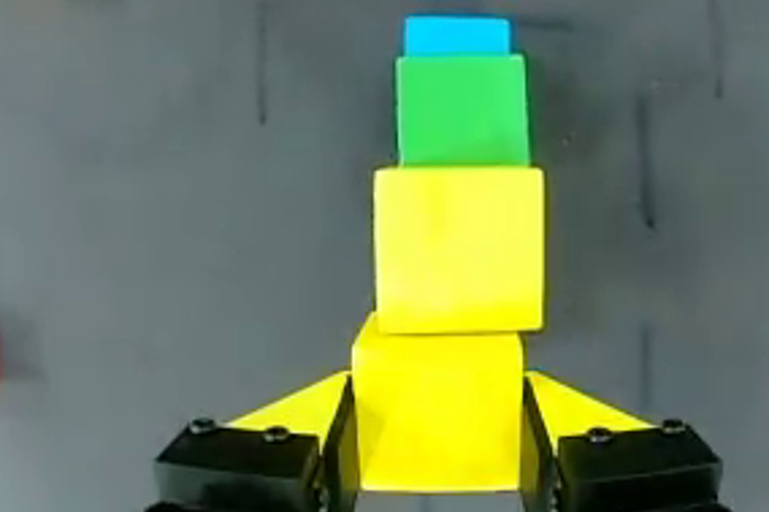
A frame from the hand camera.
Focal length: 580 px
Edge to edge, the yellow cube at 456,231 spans 3.0 centimetres.
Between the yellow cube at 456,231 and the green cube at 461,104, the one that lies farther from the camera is the green cube.
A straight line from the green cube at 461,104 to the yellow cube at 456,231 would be 3.9 centimetres long.
